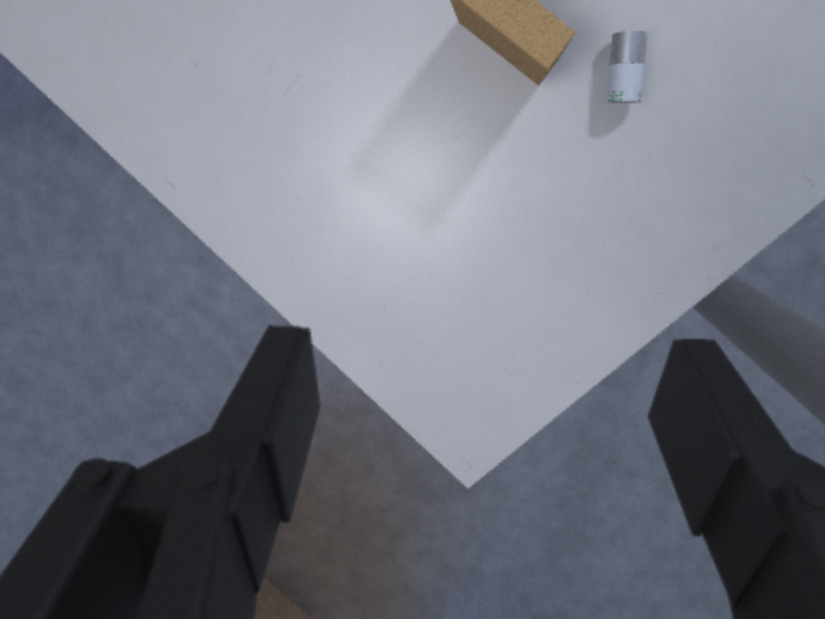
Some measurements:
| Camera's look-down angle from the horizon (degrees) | 71° |
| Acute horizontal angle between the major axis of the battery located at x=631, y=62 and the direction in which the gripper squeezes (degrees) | 88° |
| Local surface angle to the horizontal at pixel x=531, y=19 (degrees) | 0° |
